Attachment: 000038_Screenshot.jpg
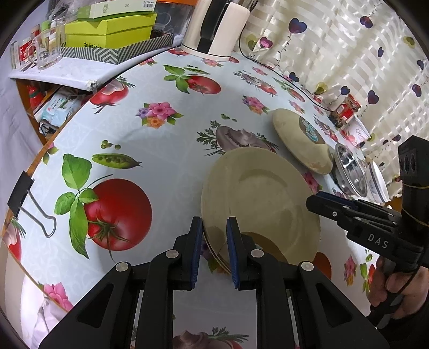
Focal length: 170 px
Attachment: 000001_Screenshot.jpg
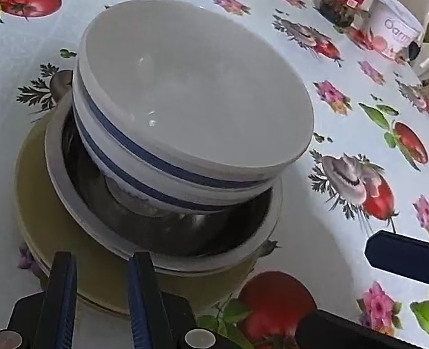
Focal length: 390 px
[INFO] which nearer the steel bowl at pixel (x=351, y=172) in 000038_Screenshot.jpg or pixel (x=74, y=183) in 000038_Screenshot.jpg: pixel (x=74, y=183) in 000038_Screenshot.jpg
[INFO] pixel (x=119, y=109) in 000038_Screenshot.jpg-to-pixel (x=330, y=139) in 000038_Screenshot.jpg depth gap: 7.1 inches
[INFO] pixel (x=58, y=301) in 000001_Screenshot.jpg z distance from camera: 3.5 inches
